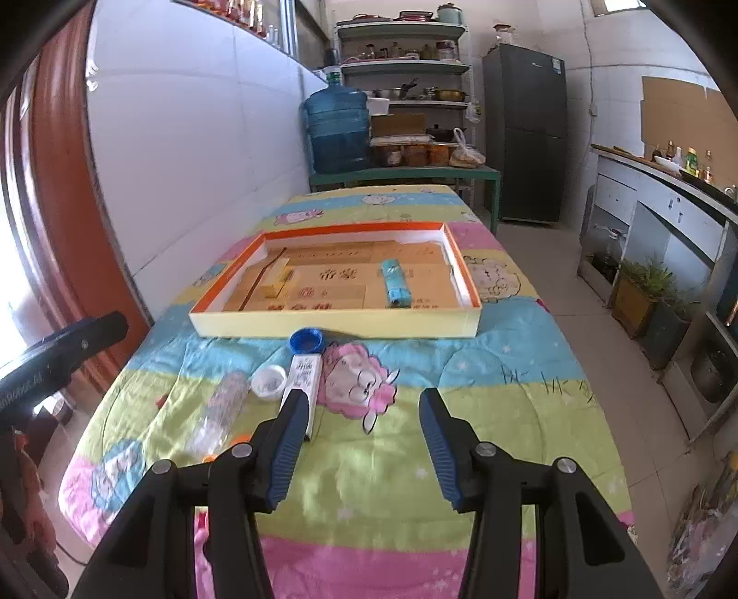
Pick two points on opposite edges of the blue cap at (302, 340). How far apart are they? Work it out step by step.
Real span: about 3.3 cm
Opposite edges: (288, 341), (324, 340)
Apparent span = sqrt((324 - 288)^2 + (341 - 340)^2) = 36 px
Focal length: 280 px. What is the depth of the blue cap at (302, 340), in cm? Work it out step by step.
Depth = focal length * real span / apparent span = 280 * 3.3 / 36 = 25.7 cm
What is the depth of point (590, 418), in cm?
16.3
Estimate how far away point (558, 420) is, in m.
0.169
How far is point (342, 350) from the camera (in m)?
0.246
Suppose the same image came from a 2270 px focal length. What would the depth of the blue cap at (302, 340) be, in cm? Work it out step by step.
Depth = focal length * real span / apparent span = 2270 * 3.3 / 36 = 208.1 cm
